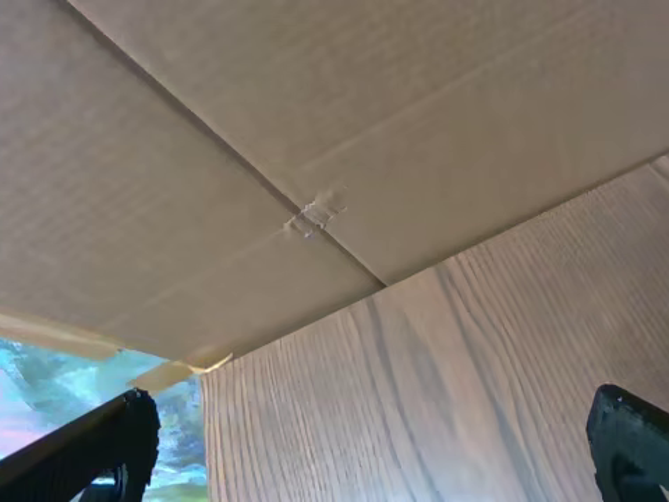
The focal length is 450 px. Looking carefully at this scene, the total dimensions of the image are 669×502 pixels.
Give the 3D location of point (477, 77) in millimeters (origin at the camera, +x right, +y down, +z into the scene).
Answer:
(76, -92, 235)

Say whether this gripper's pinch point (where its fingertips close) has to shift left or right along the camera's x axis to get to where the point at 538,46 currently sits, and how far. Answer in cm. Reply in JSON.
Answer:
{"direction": "right", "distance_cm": 10.1}

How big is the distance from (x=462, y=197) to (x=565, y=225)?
0.10m

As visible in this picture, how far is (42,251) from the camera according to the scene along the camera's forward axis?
0.911ft

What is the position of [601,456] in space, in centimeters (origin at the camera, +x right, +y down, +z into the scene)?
(5.6, 4.3, 9.1)

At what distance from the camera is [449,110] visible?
0.25 metres

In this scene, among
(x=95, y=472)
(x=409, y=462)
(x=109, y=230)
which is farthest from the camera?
(x=409, y=462)

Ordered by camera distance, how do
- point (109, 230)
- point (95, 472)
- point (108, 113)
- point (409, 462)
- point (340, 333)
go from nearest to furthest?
1. point (95, 472)
2. point (108, 113)
3. point (109, 230)
4. point (409, 462)
5. point (340, 333)

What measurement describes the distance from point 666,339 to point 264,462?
1.056 ft

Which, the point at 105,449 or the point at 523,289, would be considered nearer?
the point at 105,449

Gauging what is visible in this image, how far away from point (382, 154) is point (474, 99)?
0.195 feet

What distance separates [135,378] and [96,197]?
0.28 m

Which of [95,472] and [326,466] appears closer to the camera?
[95,472]

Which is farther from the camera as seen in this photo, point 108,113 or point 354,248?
point 354,248

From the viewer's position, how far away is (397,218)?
324 millimetres

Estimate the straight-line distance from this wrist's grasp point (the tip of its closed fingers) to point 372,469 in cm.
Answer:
28.0

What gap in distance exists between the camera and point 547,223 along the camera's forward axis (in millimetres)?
358

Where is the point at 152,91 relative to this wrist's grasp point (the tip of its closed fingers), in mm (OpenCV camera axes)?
(-85, -105, 110)

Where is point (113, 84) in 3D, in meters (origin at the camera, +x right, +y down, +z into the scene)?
(-0.095, -0.072, 0.200)

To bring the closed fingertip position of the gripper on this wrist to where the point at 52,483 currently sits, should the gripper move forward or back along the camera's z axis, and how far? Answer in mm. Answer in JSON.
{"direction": "back", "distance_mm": 27}

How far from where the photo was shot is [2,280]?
29.2 cm

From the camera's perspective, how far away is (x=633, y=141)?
1.034 feet

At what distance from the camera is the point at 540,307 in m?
0.34

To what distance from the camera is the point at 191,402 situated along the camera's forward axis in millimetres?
541

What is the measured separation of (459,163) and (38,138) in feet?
0.75

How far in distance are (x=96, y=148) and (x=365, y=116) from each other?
5.28 inches

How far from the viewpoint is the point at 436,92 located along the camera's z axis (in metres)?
0.24
